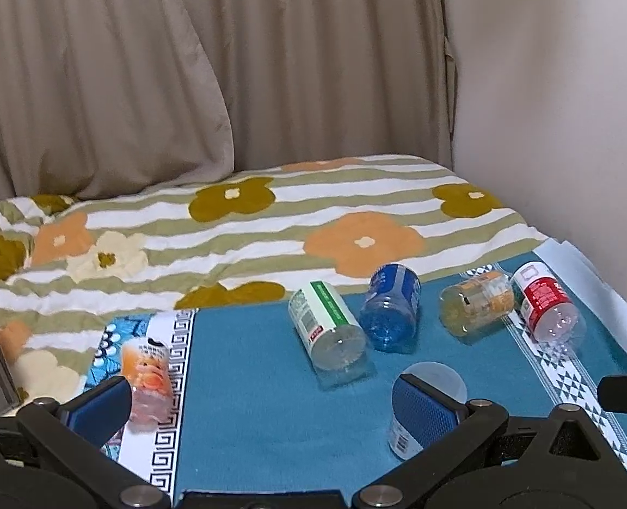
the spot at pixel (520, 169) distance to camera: 115.9 cm.
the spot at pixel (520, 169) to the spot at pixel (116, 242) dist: 124.3 cm.
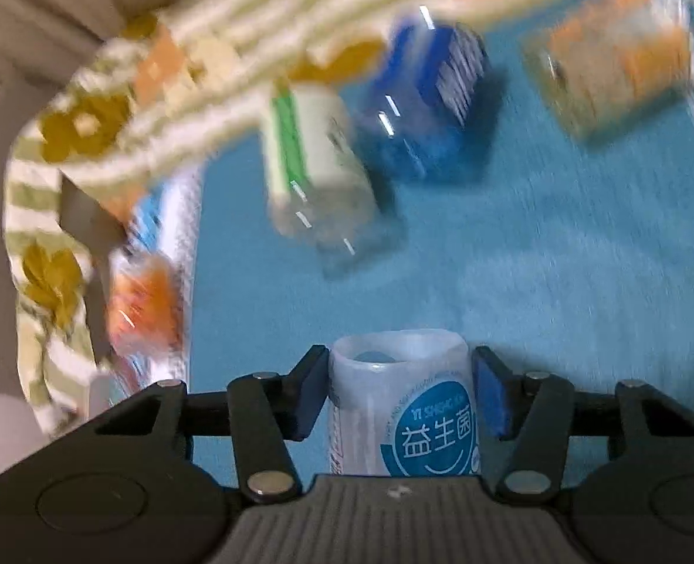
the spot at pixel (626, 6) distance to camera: 14.5 cm.
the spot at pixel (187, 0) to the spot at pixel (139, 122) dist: 56.8 cm.
